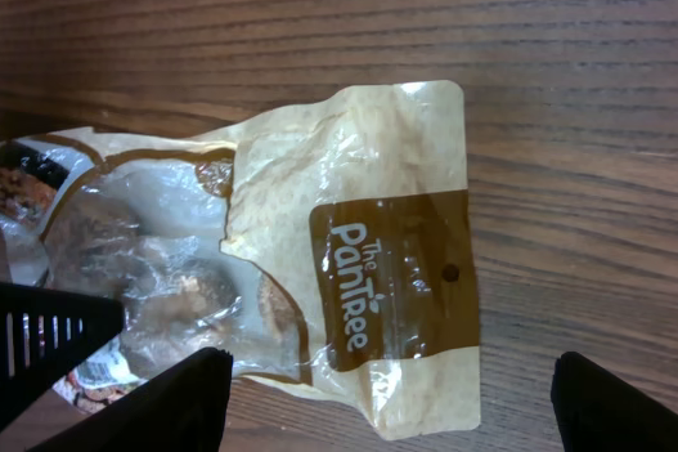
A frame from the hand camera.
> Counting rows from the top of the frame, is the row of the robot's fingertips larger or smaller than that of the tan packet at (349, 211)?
Larger.
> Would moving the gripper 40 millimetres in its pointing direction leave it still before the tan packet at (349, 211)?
Yes.
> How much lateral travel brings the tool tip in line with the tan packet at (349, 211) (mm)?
Left: 17 millimetres.
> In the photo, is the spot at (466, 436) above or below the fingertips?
Below.
